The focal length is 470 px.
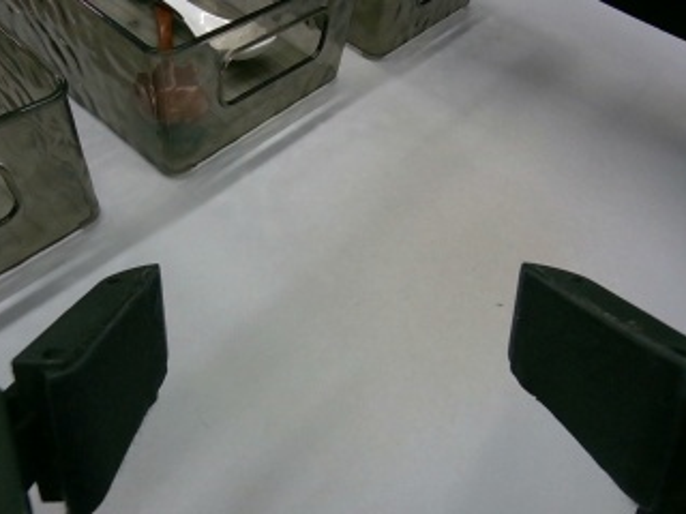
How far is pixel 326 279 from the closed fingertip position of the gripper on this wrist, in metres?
0.120

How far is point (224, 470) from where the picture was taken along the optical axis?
0.575ft

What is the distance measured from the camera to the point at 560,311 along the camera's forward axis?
0.086m

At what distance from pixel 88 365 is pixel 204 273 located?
0.159 m

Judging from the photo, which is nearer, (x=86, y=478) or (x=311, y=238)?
(x=86, y=478)

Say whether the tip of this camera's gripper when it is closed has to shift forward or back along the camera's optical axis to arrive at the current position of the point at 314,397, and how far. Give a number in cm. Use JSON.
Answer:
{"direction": "forward", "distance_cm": 8.5}

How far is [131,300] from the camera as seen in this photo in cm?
7.9

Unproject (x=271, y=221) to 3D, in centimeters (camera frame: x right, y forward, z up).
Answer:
(-3.9, 24.6, 1.9)

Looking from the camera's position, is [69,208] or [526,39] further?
[526,39]

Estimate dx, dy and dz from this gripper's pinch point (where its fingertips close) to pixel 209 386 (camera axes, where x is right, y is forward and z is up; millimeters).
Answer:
(-56, 77, -47)

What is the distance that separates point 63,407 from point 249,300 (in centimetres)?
15.7

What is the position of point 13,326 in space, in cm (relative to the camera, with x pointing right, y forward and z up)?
(-14.0, 18.5, -3.0)

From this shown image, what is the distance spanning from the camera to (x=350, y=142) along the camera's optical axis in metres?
0.292

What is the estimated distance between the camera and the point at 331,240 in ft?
0.810

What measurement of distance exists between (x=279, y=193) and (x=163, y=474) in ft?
0.492

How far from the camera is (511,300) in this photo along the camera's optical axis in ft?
0.825

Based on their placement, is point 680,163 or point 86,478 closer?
point 86,478

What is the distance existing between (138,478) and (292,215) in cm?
14.3

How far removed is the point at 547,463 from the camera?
0.679ft

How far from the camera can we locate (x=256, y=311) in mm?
214

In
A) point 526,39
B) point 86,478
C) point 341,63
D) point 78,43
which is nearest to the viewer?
point 86,478

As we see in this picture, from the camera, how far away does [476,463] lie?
200mm

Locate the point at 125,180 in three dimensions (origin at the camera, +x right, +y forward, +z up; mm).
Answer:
(-116, 239, 41)

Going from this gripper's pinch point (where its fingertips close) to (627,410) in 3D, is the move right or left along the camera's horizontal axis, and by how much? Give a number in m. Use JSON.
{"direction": "right", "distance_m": 0.044}

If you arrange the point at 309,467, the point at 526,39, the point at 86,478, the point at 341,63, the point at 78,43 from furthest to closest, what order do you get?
the point at 526,39 > the point at 341,63 > the point at 78,43 > the point at 309,467 > the point at 86,478

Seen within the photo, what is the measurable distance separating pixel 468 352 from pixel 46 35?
0.900ft

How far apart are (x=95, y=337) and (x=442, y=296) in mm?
197
